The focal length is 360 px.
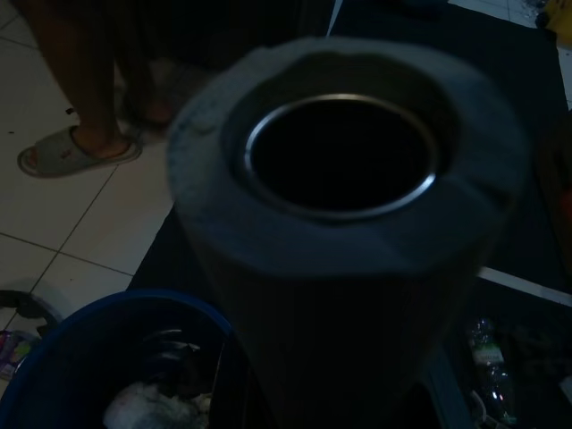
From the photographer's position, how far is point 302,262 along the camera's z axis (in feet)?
0.134

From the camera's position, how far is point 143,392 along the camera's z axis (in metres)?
0.610

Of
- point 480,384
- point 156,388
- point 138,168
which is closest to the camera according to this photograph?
point 156,388

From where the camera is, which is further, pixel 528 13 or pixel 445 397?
pixel 528 13

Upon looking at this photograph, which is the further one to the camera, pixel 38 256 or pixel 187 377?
pixel 38 256

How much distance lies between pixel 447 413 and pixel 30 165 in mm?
1048

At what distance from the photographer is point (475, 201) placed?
0.044 metres

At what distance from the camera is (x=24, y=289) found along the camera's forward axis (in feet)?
2.458

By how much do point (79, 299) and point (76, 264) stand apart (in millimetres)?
80

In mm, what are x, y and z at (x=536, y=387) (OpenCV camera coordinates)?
(555, 379, 804)

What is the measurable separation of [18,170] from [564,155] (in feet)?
4.741

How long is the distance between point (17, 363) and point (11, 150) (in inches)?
20.94

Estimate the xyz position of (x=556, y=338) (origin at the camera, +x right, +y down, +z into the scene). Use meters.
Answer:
(0.626, 0.283, 0.839)

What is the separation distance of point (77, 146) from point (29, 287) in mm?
336

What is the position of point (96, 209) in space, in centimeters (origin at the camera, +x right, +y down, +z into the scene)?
(-44.7, -1.4, 85.4)

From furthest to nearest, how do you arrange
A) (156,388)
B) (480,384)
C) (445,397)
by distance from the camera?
(480,384) → (156,388) → (445,397)

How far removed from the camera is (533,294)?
89.2cm

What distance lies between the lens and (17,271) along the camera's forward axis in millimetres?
763

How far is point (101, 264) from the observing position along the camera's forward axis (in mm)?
794

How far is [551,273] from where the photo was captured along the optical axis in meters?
0.927

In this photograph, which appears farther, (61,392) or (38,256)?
(38,256)

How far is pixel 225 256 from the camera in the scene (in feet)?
0.139

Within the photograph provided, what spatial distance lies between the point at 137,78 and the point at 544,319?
3.921 feet
